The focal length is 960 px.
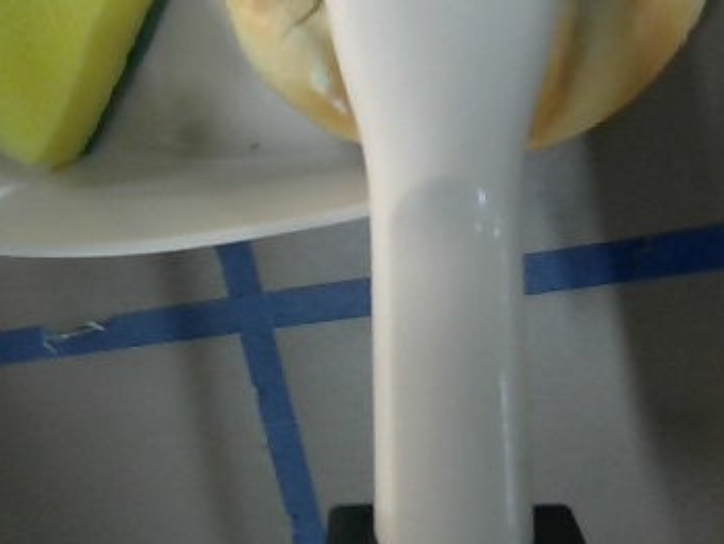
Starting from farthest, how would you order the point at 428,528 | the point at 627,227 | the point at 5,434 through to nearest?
the point at 5,434, the point at 627,227, the point at 428,528

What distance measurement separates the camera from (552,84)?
0.586ft

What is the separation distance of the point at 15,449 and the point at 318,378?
0.326 ft

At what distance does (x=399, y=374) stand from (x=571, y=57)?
0.075 meters

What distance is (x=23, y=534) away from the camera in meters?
0.291

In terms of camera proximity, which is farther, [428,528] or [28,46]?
[28,46]

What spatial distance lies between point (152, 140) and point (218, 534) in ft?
0.360

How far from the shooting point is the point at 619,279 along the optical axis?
0.212 meters

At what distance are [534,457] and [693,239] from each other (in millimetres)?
66

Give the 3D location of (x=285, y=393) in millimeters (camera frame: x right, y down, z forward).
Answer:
(-20, 31, 248)

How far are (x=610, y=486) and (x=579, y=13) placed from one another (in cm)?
11.3

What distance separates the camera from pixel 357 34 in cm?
14.3

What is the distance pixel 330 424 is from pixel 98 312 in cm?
6.9

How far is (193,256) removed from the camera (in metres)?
0.245

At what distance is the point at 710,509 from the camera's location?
0.222 meters

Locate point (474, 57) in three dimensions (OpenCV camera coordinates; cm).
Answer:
(1.6, -3.1, 13.8)

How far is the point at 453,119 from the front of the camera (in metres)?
0.139

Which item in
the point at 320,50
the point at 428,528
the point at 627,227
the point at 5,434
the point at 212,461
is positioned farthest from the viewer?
the point at 5,434

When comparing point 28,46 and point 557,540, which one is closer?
point 557,540

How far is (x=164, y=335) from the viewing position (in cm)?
25.4

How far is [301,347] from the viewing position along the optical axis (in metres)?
0.243

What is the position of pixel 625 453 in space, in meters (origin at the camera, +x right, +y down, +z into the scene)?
(0.061, 0.042, 0.224)

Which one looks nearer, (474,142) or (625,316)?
(474,142)
